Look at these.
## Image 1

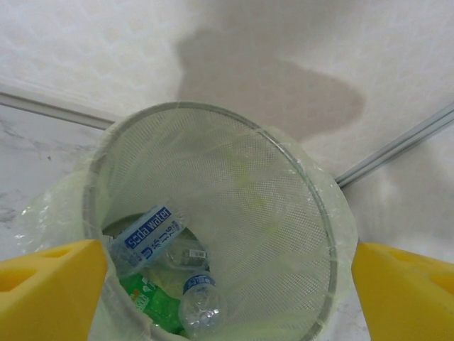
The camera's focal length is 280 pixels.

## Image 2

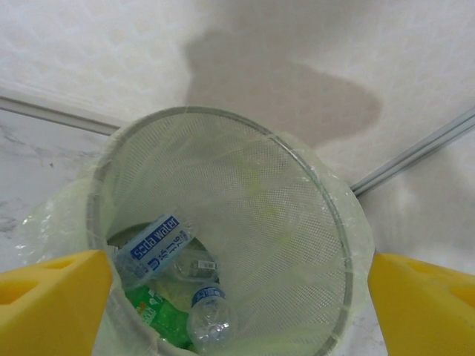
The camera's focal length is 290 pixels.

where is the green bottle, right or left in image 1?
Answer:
Left.
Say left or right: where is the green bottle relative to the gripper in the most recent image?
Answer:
Left.
